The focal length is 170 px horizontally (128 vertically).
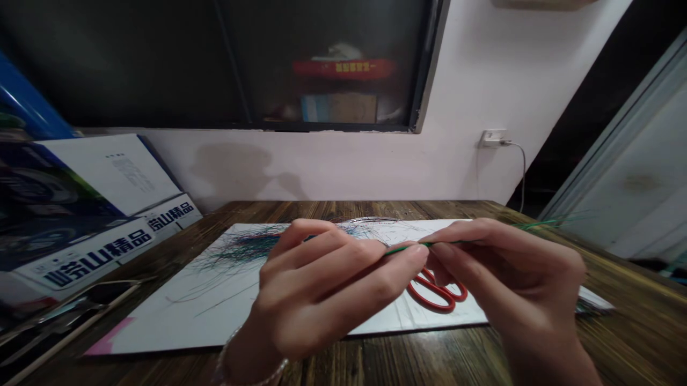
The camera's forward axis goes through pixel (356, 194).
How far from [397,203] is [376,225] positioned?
252 millimetres

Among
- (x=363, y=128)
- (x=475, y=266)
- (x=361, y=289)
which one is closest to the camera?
(x=361, y=289)

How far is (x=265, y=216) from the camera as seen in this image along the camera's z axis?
0.611 meters

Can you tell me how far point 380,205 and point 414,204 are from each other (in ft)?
0.505

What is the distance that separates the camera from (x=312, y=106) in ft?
2.028

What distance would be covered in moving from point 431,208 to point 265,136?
749 mm

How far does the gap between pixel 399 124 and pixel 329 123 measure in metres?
0.280

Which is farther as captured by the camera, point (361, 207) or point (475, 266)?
point (361, 207)

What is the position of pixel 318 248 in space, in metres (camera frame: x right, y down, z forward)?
(-0.019, 0.036, 0.085)

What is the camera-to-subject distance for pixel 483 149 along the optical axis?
68.0 cm

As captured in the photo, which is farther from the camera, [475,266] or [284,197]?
[284,197]

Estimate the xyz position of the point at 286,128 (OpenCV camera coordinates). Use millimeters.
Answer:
(-260, -330, 635)

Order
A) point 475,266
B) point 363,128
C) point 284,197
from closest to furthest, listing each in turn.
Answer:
point 475,266
point 363,128
point 284,197

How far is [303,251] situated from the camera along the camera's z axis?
0.086 meters

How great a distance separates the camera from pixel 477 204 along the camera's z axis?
0.766 m

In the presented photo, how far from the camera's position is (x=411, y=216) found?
0.632m

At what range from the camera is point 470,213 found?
0.669 m

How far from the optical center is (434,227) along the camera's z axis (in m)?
0.528

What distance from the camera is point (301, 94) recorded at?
0.603 metres

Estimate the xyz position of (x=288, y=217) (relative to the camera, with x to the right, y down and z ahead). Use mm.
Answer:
(-244, 108, 608)

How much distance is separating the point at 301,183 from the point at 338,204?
0.197 meters

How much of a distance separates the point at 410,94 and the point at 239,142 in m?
0.668
